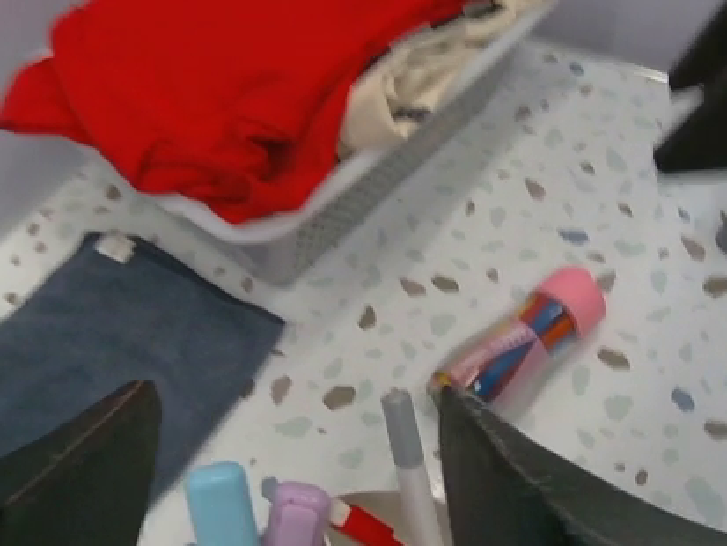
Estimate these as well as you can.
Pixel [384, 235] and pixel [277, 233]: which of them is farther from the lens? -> pixel [384, 235]
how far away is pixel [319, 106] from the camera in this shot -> 39.9 centimeters
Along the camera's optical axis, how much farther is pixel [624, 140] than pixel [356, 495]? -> 26.1 centimeters
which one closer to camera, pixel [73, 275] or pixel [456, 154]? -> pixel [73, 275]
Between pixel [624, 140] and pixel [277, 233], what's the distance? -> 33.0 centimeters
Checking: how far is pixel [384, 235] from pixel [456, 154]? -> 10.4 centimeters
